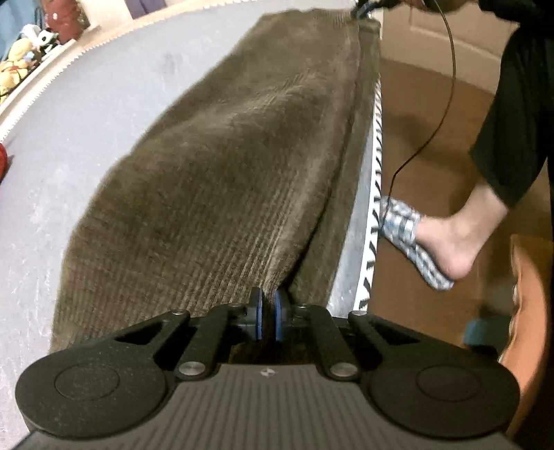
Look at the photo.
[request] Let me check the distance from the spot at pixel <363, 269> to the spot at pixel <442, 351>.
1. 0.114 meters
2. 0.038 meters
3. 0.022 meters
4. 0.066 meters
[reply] 1
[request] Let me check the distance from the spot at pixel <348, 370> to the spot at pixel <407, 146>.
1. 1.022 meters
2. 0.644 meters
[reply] 1
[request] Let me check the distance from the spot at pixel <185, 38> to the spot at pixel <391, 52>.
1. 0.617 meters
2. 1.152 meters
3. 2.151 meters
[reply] 2
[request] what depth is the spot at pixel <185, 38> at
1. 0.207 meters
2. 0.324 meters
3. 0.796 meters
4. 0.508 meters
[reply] 4
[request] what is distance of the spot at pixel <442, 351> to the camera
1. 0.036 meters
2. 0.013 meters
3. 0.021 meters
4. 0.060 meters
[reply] 4
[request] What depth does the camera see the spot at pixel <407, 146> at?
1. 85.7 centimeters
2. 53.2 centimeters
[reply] 1
